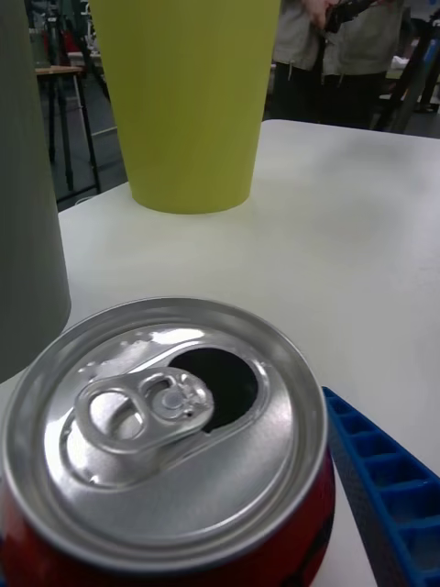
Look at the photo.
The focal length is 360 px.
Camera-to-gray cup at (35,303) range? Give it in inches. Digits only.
8.9
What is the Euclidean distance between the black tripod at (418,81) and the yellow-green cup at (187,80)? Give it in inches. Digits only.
47.0
